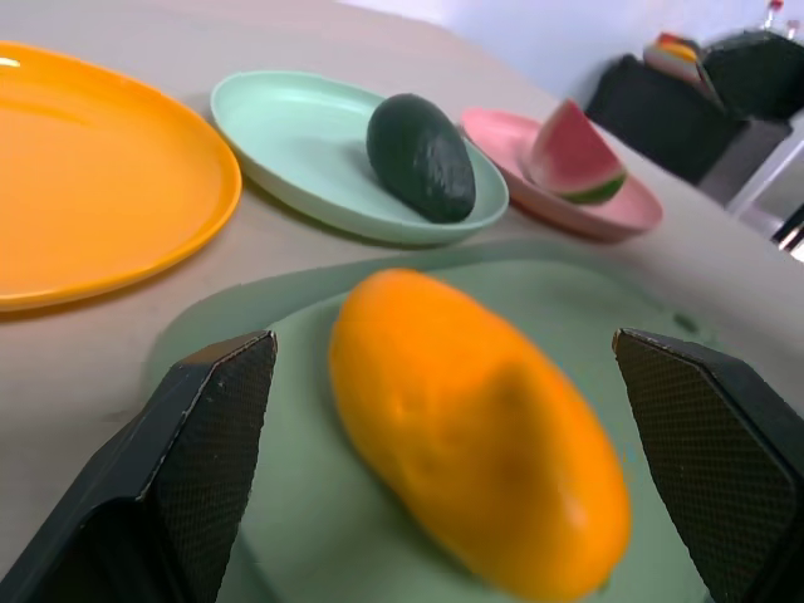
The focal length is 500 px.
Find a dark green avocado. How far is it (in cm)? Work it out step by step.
Position in the image: (415, 145)
Edge pixels: (375, 111), (472, 207)
Size in the image = √((472 - 375)² + (207 - 111)²) = 136 px
Physical size ≈ 8.6 cm
Distance = focal length · physical size / size in the image = 500 · 8.6 / 136 = 31.6 cm
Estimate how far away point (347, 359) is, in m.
0.151
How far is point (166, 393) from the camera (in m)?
0.069
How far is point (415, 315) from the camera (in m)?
0.151
